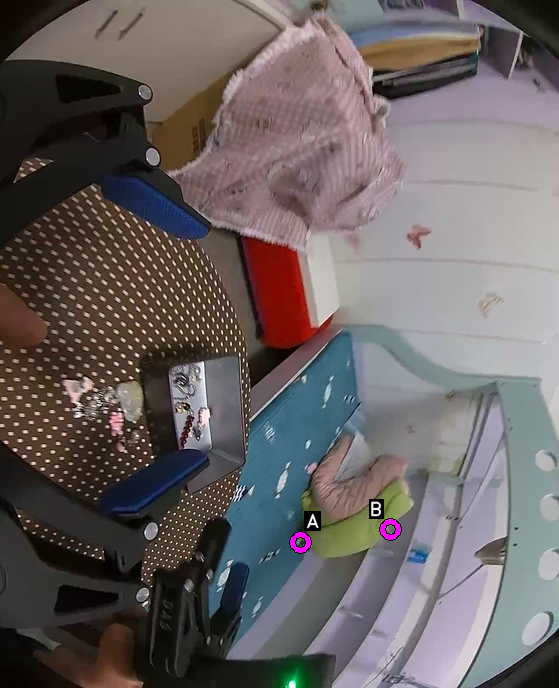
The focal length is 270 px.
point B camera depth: 1292 millimetres
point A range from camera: 1233 millimetres
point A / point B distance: 596 millimetres
